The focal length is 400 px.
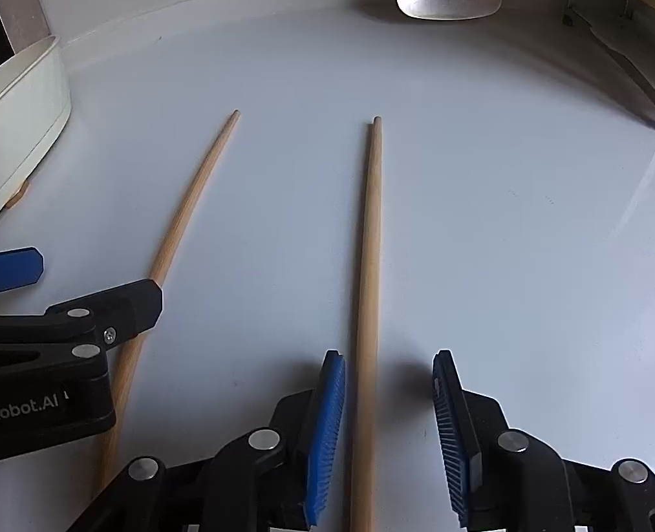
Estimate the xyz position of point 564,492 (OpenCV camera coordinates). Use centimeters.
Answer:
(4.2, 4.2, 5.5)

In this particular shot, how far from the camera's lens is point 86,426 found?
77mm

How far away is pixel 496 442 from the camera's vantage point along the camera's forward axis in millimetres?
72

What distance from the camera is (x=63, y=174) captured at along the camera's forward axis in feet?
0.81

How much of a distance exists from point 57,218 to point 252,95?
155 millimetres

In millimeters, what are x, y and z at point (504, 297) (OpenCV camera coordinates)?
(66, 12, 138)

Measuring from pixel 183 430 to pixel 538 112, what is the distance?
0.815 ft

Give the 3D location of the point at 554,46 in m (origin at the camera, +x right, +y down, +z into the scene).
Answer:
(0.191, -0.196, 0.269)

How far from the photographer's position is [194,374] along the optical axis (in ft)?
0.45

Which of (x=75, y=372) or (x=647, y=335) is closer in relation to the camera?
(x=75, y=372)

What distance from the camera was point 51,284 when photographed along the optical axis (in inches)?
7.04

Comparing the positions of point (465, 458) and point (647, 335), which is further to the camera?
point (647, 335)

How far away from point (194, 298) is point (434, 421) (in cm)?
10.4

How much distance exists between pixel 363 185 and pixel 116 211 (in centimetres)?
13.9

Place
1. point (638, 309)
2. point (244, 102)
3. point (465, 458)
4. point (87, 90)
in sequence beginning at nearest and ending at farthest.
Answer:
point (465, 458) < point (638, 309) < point (244, 102) < point (87, 90)

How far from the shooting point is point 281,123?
226 mm

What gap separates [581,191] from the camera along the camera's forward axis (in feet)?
0.54

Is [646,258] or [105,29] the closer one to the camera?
[646,258]

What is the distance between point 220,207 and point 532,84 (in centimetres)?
21.7

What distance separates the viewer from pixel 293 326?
0.472ft

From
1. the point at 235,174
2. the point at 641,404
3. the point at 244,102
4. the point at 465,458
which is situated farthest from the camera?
the point at 244,102

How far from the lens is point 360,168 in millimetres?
192

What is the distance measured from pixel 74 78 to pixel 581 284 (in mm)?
566
